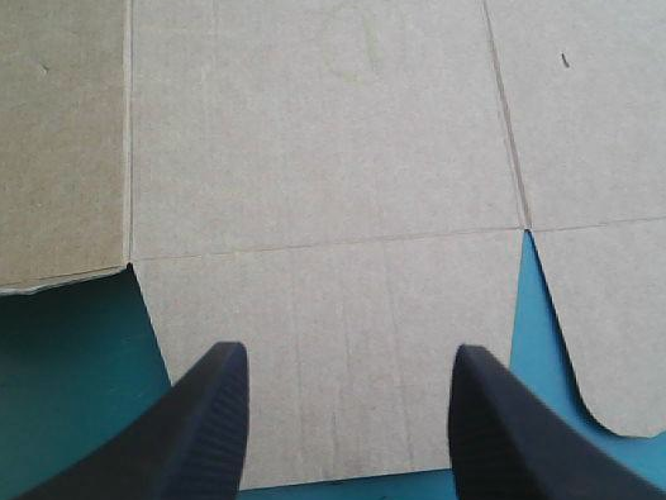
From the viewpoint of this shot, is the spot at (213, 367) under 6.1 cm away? No
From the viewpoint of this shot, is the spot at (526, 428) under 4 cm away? No
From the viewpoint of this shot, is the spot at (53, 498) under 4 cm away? No
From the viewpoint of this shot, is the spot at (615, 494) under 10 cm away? Yes
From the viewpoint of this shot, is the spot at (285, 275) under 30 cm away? Yes
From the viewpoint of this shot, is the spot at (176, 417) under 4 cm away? No
